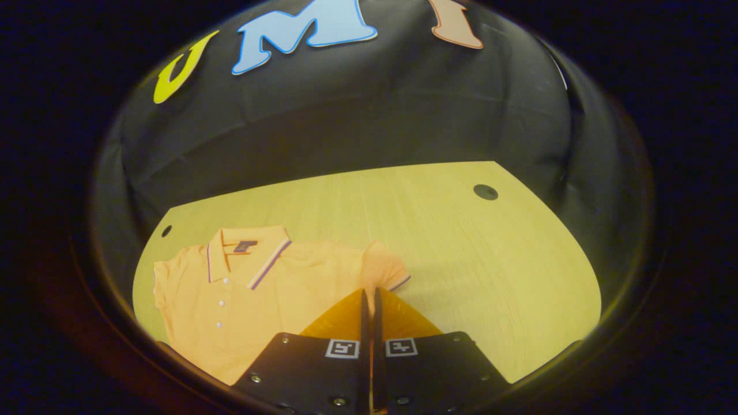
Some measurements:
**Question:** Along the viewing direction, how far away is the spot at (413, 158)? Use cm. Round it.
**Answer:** 43 cm

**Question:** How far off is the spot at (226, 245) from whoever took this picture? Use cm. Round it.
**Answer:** 25 cm

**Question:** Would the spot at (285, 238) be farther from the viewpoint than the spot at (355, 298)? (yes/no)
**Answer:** Yes

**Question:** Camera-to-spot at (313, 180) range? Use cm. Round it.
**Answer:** 41 cm

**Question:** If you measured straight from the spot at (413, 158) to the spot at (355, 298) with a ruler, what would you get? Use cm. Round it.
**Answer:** 40 cm

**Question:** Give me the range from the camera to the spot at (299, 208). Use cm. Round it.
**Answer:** 33 cm

